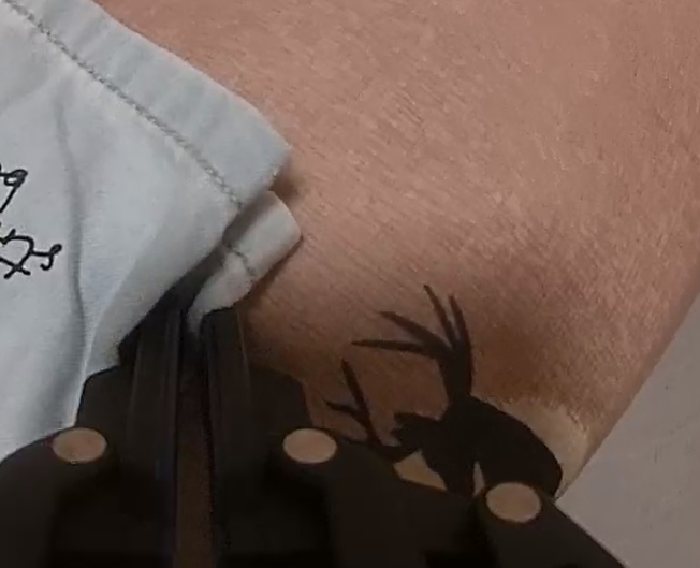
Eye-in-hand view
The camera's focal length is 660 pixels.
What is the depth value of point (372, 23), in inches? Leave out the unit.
5.5
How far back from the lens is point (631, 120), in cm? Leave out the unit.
14.2
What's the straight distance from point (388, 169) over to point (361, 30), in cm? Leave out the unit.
3.5
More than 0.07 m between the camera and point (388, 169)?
yes
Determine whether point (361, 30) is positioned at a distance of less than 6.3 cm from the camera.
no
